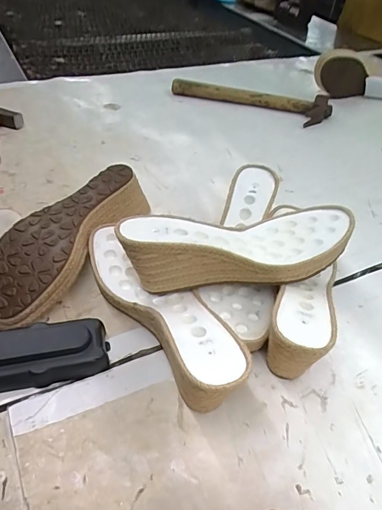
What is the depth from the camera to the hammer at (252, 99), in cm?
75.0
